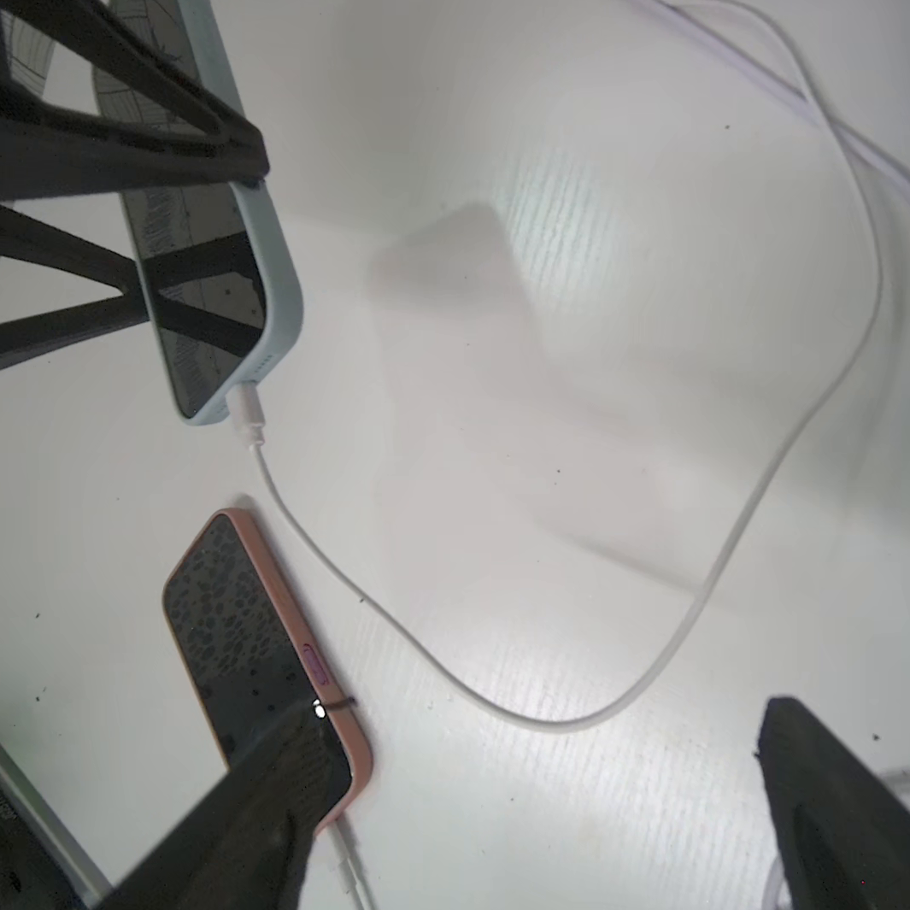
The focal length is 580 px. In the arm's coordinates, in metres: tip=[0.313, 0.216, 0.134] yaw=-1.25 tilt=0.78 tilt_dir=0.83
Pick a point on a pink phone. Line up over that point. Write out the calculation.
Pink phone: pixel (247, 644)
Where the gripper would land: (688, 634)
Error right in the image: about -0.214 m
Error up in the image: about -0.019 m
Image right, in the arm's axes = (cos(yaw), sin(yaw)) = (cos(-1.25), sin(-1.25)) = (0.315, -0.949)
Image up, in the arm's axes = (-sin(yaw), cos(yaw)) = (0.949, 0.315)
Move = error right * image right + error up * image up = -0.214 * (0.315, -0.949) + (-0.019) * (0.949, 0.315) = (-0.085, 0.197) m
Goal = tip + move = (0.313, 0.216) + (-0.085, 0.197) = (0.228, 0.413) m
Length of the move = sqrt((-0.085)^2 + 0.197^2) = 0.215 m
Lined up before moving (within 0.02 m)? 0.215 >= 0.02, so no
